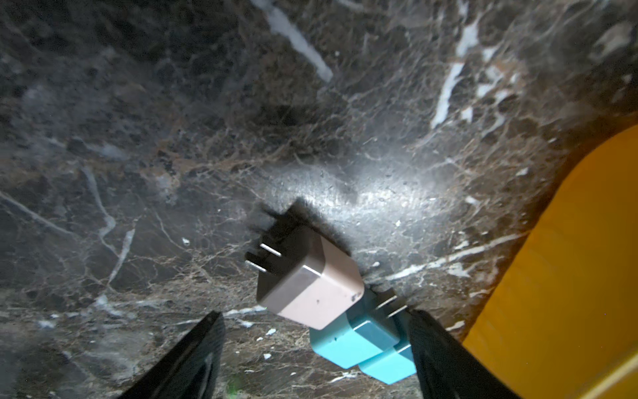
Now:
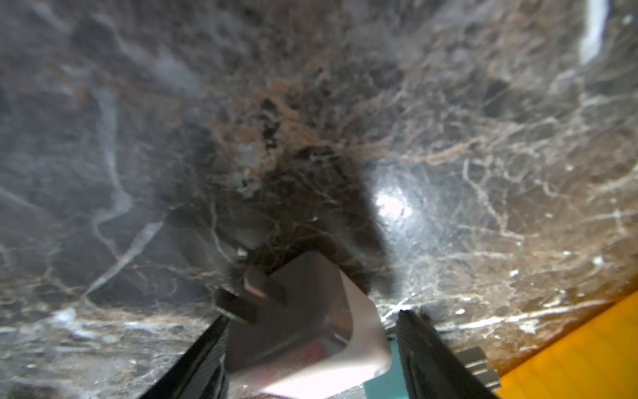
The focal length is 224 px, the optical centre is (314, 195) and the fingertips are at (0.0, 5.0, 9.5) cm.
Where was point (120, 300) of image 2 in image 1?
[128, 285]
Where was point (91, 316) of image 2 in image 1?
[116, 298]
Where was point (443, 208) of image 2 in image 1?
[299, 186]
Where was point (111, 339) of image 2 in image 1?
[132, 316]
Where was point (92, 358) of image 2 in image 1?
[125, 332]
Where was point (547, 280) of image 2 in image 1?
[436, 225]
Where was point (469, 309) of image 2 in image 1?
[382, 260]
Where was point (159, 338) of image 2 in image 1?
[160, 312]
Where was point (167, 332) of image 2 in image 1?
[164, 306]
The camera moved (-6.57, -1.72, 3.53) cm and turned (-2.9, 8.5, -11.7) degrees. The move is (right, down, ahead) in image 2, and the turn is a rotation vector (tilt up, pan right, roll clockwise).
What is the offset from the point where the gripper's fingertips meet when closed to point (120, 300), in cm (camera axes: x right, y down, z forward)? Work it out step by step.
Match in image 1: (128, 285)
Lens distortion: small
Without the rotation = (128, 285) rotated by (2.9, -8.5, 11.7) degrees = (51, 237)
Disparity in x = 51 - 120 = -69 px
Pixels from centre = 51 - 314 = -263 px
Depth = (focal length * move right - pixels from centre * move ahead) / disparity = (224 * (-6.57) - (-263) * 3.53) / (-69) = (-1471.68 - (-928.39)) / (-69) = -543.29 / (-69) = 7.9 cm
Right of the camera ~ -6.8 cm
Down from the camera ~ 3.5 cm
Offset = (right, down, depth) - fingertips = (-6.8, 3.5, 7.9) - (0.0, 5.0, 9.5) = (-6.8, -1.5, -1.6) cm
Would the fingertips close on that exact spot? no
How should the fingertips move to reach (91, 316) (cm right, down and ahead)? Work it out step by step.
Match in image 1: (116, 298)
Lens distortion: small
Without the rotation = (116, 298) rotated by (2.9, -8.5, 11.7) degrees = (33, 249)
Disparity in y = 249 - 316 = -67 px
Pixels from centre = 249 - 195 = 54 px
Depth = (focal length * move down - pixels from centre * move ahead) / disparity = (224 * (-1.72) - 54 * 3.53) / (-67) = (-385.28 - 190.62) / (-67) = -575.9 / (-67) = 8.6 cm
Right of the camera ~ -8.6 cm
Down from the camera ~ 4.4 cm
Offset = (right, down, depth) - fingertips = (-8.6, 4.4, 8.6) - (0.0, 5.0, 9.5) = (-8.6, -0.6, -0.9) cm
Would the fingertips close on that exact spot? no
